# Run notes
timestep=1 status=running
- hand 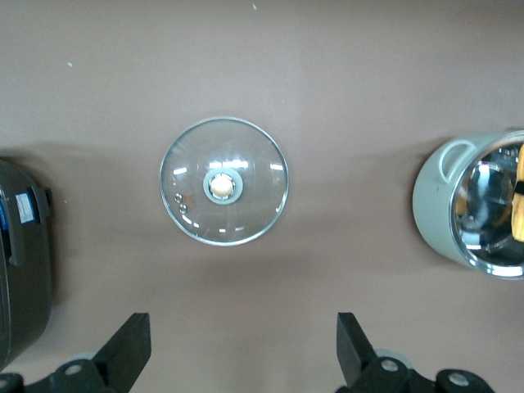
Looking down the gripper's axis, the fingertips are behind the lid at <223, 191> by 38.0 cm.
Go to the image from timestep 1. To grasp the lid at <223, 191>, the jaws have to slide left.
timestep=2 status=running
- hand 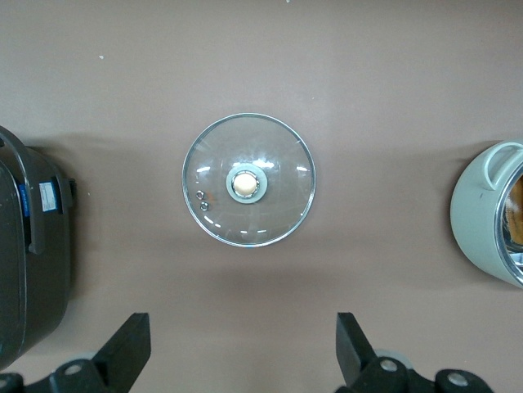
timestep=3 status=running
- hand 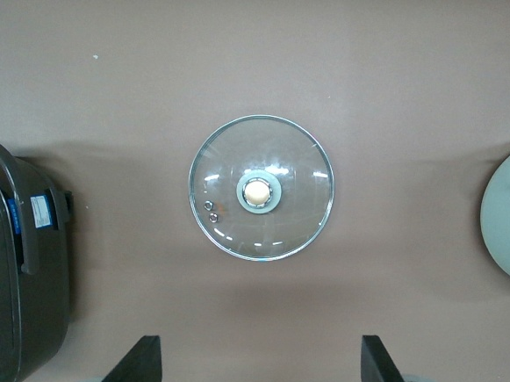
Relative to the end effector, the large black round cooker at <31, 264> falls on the left.
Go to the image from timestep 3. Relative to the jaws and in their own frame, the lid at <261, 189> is 2.4 cm to the left, 6.9 cm up and 34.9 cm forward.
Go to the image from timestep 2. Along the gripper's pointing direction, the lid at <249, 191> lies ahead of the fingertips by 35.9 cm.
